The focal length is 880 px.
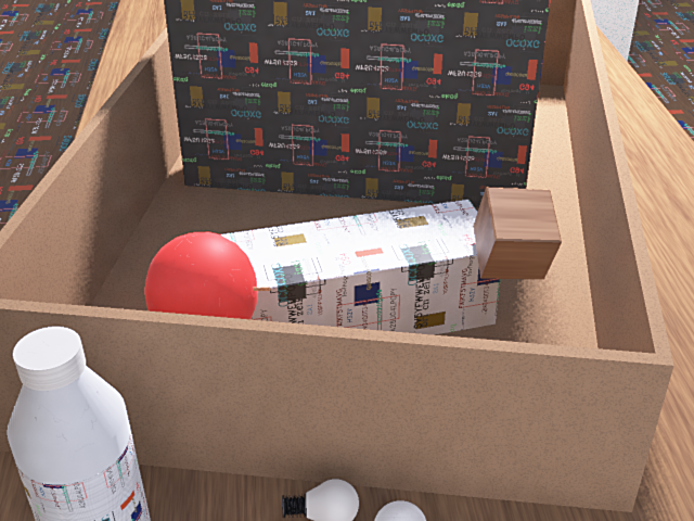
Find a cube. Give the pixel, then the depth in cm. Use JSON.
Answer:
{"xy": [516, 233], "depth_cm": 57.3}

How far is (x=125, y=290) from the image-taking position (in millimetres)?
699

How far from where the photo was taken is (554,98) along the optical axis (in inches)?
38.23

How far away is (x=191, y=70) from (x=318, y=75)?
0.358ft

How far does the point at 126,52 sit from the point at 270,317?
1.958 ft

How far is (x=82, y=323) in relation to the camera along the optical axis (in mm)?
495

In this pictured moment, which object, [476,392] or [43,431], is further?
[476,392]

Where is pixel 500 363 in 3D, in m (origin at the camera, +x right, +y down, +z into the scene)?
(0.082, 0.055, 0.470)

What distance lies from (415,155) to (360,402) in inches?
12.70

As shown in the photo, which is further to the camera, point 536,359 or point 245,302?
point 245,302

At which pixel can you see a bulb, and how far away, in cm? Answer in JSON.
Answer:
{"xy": [324, 503], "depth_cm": 50.5}

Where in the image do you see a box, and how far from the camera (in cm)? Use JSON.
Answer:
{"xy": [374, 271], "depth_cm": 60.3}

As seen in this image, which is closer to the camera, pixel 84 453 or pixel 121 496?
pixel 84 453

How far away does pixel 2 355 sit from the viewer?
519 mm

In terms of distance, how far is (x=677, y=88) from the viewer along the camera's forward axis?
2.526 meters

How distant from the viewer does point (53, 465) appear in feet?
1.389

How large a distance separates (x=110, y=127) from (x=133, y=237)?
0.343 ft

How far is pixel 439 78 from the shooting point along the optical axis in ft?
2.388

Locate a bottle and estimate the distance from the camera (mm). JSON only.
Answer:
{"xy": [72, 435], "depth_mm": 422}

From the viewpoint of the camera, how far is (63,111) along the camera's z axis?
241.6cm

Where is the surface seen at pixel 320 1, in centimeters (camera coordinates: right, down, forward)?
(-2.1, -20.7, 70.7)
